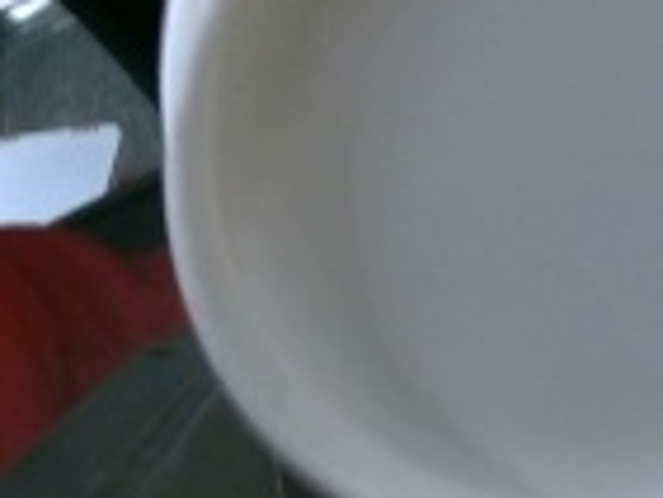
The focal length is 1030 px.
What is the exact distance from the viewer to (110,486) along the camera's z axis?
0.073 m

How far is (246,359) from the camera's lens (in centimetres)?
7.8

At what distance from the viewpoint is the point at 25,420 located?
1.056ft

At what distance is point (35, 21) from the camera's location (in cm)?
161.4

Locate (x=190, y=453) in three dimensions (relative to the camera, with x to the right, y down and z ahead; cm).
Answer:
(-1.0, 1.6, 8.1)

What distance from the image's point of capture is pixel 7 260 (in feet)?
1.338

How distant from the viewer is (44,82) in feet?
5.068

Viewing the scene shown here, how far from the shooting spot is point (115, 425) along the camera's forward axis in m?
0.082

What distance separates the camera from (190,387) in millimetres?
87

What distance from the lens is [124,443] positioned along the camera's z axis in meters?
0.079
